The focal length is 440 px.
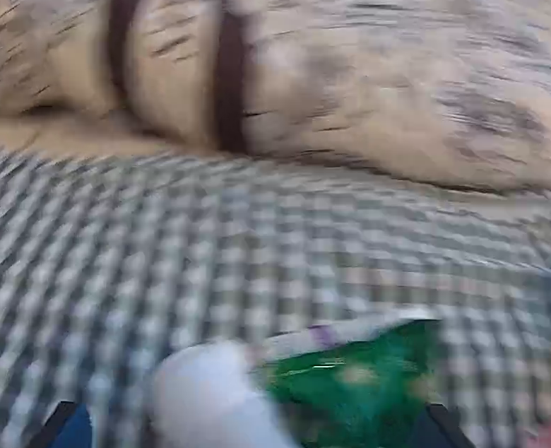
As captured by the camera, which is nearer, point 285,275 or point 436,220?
point 285,275

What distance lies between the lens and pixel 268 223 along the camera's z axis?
281 millimetres

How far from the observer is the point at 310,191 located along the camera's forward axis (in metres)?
0.311

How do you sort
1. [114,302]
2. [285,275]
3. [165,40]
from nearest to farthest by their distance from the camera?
[114,302] < [285,275] < [165,40]

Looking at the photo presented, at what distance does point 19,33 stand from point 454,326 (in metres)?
0.393

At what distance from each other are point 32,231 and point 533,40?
0.560 metres

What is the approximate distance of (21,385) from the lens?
0.574 feet

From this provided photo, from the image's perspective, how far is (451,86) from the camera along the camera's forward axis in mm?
334

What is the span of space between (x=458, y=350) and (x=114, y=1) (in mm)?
343

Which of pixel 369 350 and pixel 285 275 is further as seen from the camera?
pixel 285 275

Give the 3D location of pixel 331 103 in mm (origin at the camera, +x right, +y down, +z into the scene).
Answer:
(41, -89, 312)

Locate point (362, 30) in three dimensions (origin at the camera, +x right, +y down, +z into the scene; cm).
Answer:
(8.5, -19.1, 39.3)

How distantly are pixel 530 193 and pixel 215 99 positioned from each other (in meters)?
0.275

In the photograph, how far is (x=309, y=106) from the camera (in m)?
0.312

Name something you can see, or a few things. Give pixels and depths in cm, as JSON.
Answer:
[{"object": "crumpled green foil packet", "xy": [352, 391], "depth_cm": 17.2}]

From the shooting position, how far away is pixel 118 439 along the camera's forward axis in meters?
0.164

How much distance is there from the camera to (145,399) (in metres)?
0.181

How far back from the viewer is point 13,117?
1.294 feet
